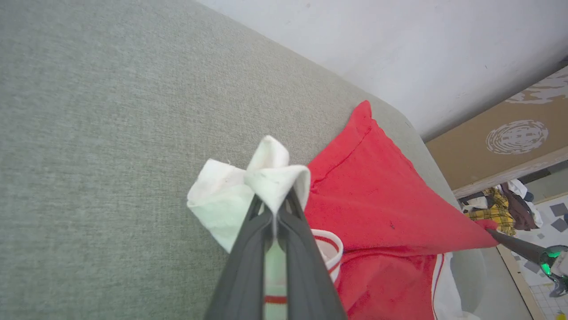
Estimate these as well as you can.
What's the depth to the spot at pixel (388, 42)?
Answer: 22.5 inches
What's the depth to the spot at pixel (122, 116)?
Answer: 5.4 inches
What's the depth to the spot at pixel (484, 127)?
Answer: 30.2 inches
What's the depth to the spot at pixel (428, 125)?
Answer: 38.0 inches
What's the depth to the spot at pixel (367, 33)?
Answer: 21.3 inches
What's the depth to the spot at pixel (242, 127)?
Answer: 7.5 inches
